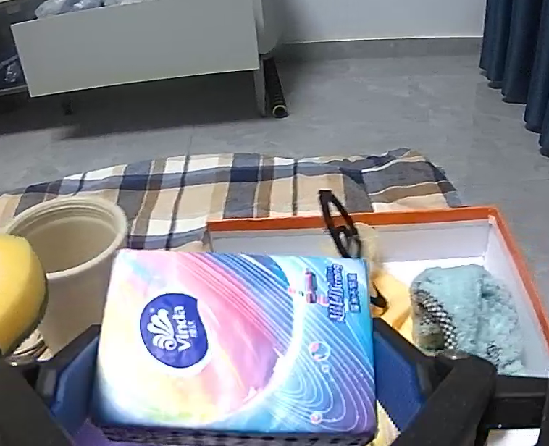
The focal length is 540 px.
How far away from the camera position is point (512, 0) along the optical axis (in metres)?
1.383

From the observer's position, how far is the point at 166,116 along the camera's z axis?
1526mm

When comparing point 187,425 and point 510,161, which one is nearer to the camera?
point 187,425

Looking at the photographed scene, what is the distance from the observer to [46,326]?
0.326 m

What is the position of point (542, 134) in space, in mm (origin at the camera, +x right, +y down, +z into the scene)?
(688, -218, 1241)

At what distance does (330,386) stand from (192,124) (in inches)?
55.76

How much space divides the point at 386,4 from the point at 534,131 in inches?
25.92

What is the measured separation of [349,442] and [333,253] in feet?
1.017

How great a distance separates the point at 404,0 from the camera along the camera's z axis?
5.404 feet

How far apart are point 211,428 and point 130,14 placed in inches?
48.79

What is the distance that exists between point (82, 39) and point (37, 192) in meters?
0.799

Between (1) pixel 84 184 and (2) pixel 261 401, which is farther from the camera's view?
(1) pixel 84 184

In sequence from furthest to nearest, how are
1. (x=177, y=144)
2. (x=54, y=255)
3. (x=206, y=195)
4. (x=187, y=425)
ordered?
1. (x=177, y=144)
2. (x=206, y=195)
3. (x=54, y=255)
4. (x=187, y=425)

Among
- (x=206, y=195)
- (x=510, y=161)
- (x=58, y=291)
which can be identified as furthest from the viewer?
(x=510, y=161)

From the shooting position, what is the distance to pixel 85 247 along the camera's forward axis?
0.368 meters

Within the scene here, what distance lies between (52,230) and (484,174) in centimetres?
108.9

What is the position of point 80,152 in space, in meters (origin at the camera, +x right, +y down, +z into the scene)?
(-0.535, -0.194, 1.413)

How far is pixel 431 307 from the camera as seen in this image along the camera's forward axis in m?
0.287

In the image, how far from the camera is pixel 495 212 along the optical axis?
0.394m

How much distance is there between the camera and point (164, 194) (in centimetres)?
53.3

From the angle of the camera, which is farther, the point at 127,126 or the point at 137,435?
the point at 127,126

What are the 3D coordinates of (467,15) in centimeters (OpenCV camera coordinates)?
(67.5, -70.3, 167.4)

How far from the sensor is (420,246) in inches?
16.41
